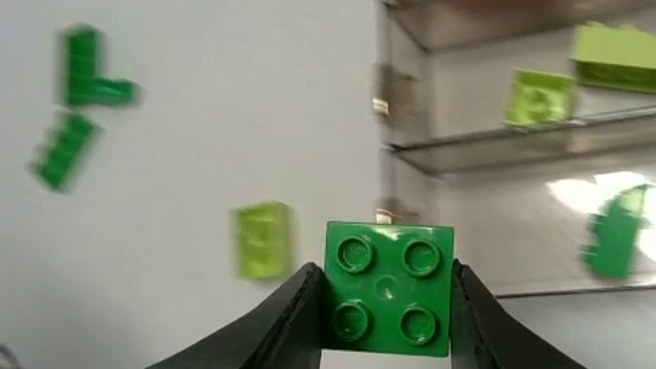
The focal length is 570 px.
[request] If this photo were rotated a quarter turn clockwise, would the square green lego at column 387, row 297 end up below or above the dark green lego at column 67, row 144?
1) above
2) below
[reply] 2
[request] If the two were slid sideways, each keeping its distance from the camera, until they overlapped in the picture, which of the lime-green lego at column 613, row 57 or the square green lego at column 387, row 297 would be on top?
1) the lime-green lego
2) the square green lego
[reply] 2
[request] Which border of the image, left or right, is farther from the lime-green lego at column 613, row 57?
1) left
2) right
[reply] 1
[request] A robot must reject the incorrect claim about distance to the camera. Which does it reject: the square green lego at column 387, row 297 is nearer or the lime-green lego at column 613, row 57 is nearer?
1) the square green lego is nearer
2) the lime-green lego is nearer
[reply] 2
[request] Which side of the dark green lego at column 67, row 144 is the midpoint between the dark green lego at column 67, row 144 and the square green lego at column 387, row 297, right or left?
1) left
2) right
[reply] 2
